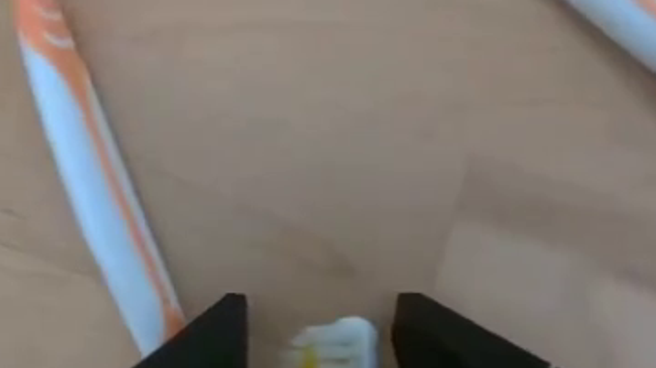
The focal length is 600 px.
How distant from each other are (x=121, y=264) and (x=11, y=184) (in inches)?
1.04

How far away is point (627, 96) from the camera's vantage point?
11.0 cm

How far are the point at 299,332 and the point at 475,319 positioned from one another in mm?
30

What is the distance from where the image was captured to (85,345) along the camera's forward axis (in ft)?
0.321

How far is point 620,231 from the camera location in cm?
10.7

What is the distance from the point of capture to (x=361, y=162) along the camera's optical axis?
0.346 ft

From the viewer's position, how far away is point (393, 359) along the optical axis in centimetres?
10.0

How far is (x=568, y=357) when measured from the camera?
103mm

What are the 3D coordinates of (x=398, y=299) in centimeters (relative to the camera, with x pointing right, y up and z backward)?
(1.2, -2.0, -10.1)

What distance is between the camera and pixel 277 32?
10.8cm

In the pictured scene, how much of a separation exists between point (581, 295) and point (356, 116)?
5.0 centimetres

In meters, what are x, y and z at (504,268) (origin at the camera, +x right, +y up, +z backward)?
(0.030, -0.015, -0.105)

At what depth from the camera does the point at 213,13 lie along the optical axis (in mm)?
108

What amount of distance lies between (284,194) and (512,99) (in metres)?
0.044

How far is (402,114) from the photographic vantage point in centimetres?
10.7

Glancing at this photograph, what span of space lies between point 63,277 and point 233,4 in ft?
0.191

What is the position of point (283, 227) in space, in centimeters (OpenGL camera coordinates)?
(-0.8, -0.8, -10.3)
